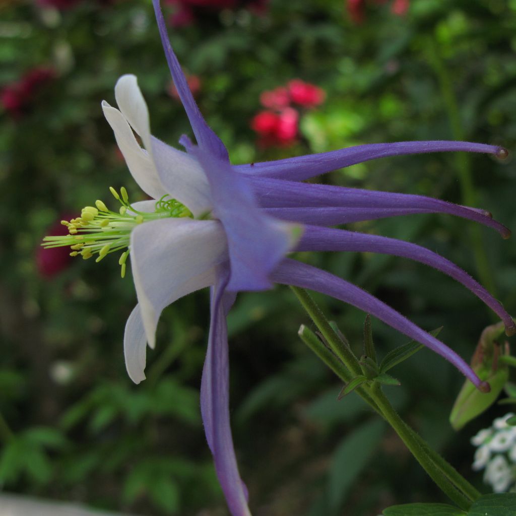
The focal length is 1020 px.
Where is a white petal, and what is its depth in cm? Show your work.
Pixel: (173, 262)
Endpoints: (140, 311), (206, 220)
Span in pixels = sqrt((206 - 140)^2 + (311 - 220)^2) = 112 px
Actual span: about 1.2 cm
Depth = focal length * actual span / span in pixels = 1020 * 1.2 / 112 = 10.9 cm
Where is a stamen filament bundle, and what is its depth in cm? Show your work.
Pixel: (110, 228)
Endpoints: (45, 248), (185, 206)
Span in pixels = sqrt((185 - 45)^2 + (248 - 206)^2) = 146 px
Actual span: about 1.7 cm
Depth = focal length * actual span / span in pixels = 1020 * 1.7 / 146 = 11.9 cm
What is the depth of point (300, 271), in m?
0.106
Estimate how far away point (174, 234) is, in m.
0.107
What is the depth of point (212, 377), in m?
0.107
